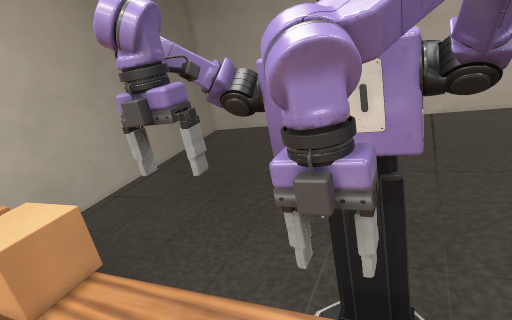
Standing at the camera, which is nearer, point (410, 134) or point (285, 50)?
point (285, 50)

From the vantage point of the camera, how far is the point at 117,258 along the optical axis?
2356 mm

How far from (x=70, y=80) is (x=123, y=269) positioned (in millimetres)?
2051

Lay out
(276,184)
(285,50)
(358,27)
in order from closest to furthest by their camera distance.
(285,50)
(358,27)
(276,184)

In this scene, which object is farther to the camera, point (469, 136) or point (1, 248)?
point (469, 136)

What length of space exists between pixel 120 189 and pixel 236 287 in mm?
2371

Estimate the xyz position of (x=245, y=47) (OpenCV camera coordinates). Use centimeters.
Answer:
(-15.0, -160.9, 469.6)

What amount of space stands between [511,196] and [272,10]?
3445 millimetres

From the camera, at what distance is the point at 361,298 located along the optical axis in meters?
1.109

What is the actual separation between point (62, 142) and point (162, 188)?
3.397ft

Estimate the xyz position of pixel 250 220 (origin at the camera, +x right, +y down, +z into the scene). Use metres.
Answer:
(-0.042, 0.458, 2.486)

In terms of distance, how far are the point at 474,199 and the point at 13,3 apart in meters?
3.897

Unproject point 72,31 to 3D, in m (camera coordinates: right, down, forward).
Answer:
(-1.820, -1.275, 3.258)

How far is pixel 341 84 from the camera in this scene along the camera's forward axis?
0.879ft

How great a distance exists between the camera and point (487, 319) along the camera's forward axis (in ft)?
4.447

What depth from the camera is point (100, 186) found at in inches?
137.81

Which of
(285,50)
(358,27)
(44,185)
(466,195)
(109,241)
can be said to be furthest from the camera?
(44,185)

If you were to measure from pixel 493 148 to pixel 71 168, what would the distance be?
3.865m

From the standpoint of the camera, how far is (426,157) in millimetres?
2905

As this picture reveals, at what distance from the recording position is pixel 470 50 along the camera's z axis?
54.7 cm

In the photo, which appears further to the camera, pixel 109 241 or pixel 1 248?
pixel 109 241

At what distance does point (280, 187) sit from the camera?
1.066 feet

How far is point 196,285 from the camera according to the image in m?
1.913
